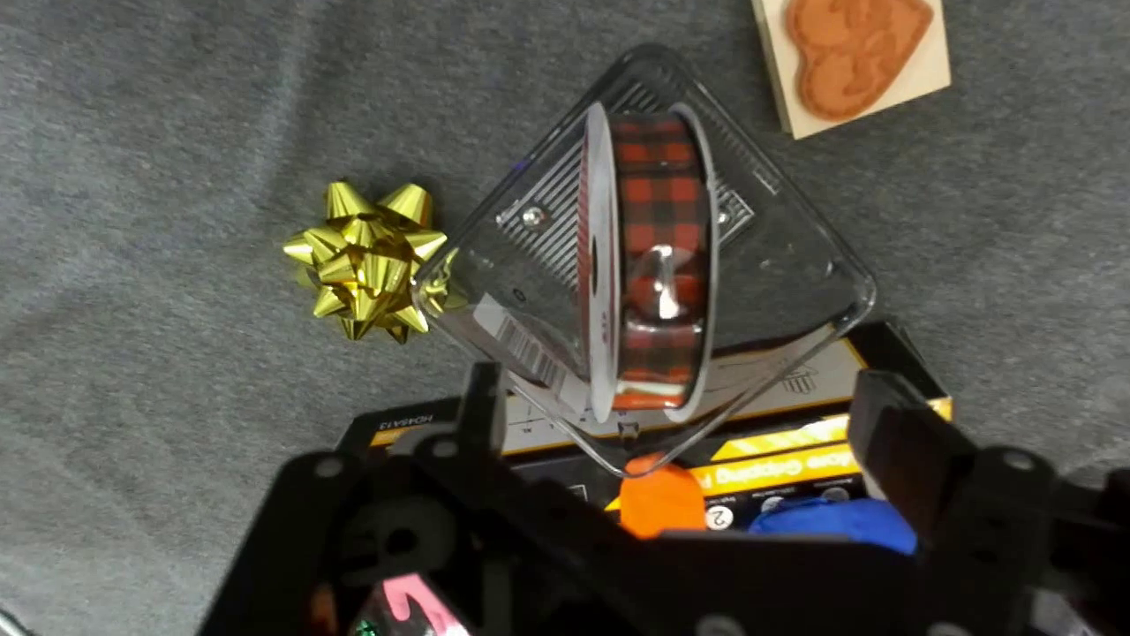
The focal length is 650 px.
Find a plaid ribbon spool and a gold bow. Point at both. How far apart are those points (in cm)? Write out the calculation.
Plaid ribbon spool: at (664, 195), depth ≈ 15.6 cm
Gold bow: at (365, 261), depth ≈ 24.2 cm
Offset across the image ≈ 9.9 cm
Depth offset = 24.2 − 15.6 = 8.6 cm
Straight-line distance = √(offset across the image² + depth offset²) = √(9.9² + 8.6²) = 13.1 cm
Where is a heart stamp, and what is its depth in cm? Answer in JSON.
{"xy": [855, 54], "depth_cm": 20.4}
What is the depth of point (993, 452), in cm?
12.0
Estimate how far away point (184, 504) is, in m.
0.337
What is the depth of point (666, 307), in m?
0.159
